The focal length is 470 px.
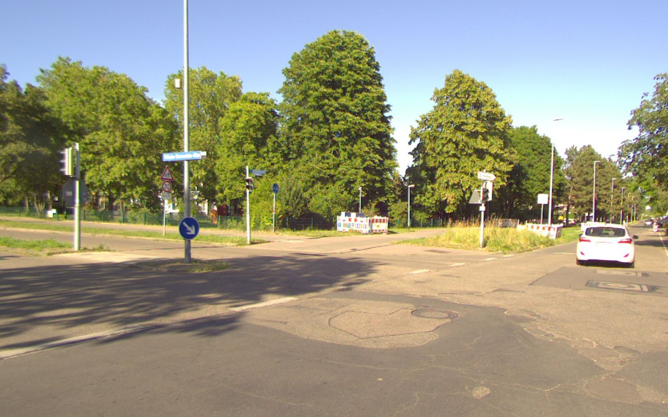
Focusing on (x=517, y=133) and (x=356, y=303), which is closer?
(x=356, y=303)

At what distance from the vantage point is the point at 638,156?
86.9 ft

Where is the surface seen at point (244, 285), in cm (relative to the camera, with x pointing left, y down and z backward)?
(166, 140, -873)

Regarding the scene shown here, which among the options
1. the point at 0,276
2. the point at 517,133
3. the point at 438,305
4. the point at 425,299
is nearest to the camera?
the point at 438,305

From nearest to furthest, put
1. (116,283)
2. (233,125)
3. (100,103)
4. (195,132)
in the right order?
(116,283) → (100,103) → (233,125) → (195,132)

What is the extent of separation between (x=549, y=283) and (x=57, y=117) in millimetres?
37489

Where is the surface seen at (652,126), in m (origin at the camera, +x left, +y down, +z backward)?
(-18.81, -4.67, -27.47)

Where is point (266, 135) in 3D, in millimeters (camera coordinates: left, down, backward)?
(6159, -6373, -42880)

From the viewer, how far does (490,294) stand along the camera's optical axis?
8583 mm

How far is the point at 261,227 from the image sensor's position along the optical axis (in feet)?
93.0

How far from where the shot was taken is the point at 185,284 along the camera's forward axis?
860 cm

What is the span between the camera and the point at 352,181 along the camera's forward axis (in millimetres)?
40682

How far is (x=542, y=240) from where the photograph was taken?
27488 mm

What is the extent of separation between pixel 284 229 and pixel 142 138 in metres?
16.3

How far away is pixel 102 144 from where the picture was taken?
34.8 metres

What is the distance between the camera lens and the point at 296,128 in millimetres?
42930

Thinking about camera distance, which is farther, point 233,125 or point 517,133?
point 517,133

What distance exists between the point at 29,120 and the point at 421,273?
33.8 m

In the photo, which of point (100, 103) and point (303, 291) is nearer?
point (303, 291)

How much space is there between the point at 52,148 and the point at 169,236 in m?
25.8

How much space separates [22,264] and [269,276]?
5.90 metres

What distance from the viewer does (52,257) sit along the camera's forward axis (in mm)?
12374

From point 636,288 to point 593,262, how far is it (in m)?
6.62
